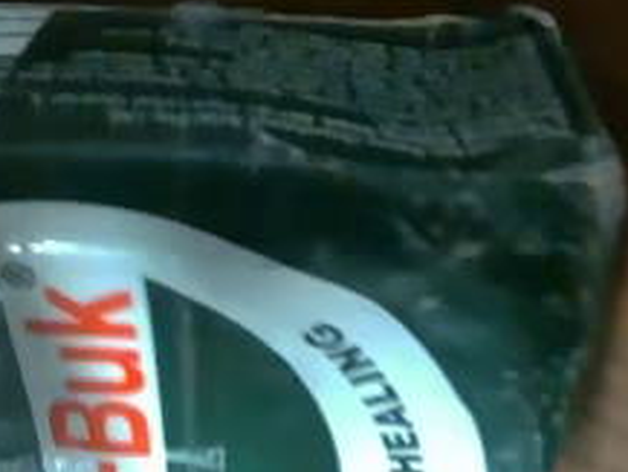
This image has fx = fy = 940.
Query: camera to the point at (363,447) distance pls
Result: 6.3 cm
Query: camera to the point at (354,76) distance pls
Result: 6.3 cm
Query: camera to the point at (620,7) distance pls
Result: 7.2 cm
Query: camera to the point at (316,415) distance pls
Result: 6.2 cm
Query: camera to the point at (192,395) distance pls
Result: 6.1 cm
